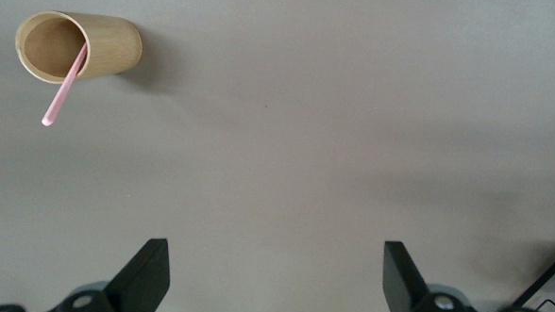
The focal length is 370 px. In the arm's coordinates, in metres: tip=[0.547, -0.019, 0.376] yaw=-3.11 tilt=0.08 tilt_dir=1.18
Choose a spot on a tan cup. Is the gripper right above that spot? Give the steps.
Tan cup: at (51, 37)
Going straight down, the gripper lands at: (302, 108)
Error right in the picture ~ -0.300 m
Error up in the picture ~ 0.107 m
Picture right, in the arm's axes = (cos(yaw), sin(yaw)) = (cos(-3.11), sin(-3.11)) = (-1.000, -0.032)
Picture up, in the arm's axes = (-sin(yaw), cos(yaw)) = (0.032, -1.000)
Move = error right * picture right + error up * picture up = -0.300 * (-1.000, -0.032) + 0.107 * (0.032, -1.000) = (0.303, -0.097) m
Goal = tip + move = (0.547, -0.019) + (0.303, -0.097) = (0.850, -0.116) m
Distance to move = sqrt(0.303**2 + (-0.097)**2) = 0.318 m
Lined up (within 0.02 m)? 0.318 >= 0.02, so no
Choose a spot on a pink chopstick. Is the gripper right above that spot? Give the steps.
Pink chopstick: at (51, 114)
Going straight down, the gripper lands at: (302, 108)
Error right in the picture ~ -0.230 m
Error up in the picture ~ 0.031 m
Picture right, in the arm's axes = (cos(yaw), sin(yaw)) = (cos(-3.11), sin(-3.11)) = (-1.000, -0.032)
Picture up, in the arm's axes = (-sin(yaw), cos(yaw)) = (0.032, -1.000)
Move = error right * picture right + error up * picture up = -0.230 * (-1.000, -0.032) + 0.031 * (0.032, -1.000) = (0.231, -0.024) m
Goal = tip + move = (0.547, -0.019) + (0.231, -0.024) = (0.778, -0.043) m
Distance to move = sqrt(0.231**2 + (-0.024)**2) = 0.232 m
Lined up (within 0.02 m)? 0.232 >= 0.02, so no
